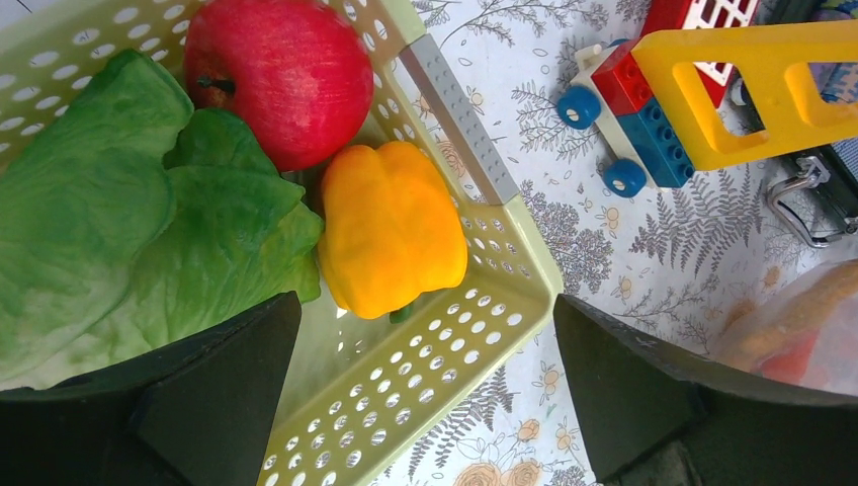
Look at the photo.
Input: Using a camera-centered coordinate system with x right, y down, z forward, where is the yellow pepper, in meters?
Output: -0.018, 0.000, 0.196
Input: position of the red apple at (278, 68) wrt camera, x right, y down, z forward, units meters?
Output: -0.057, -0.067, 0.162
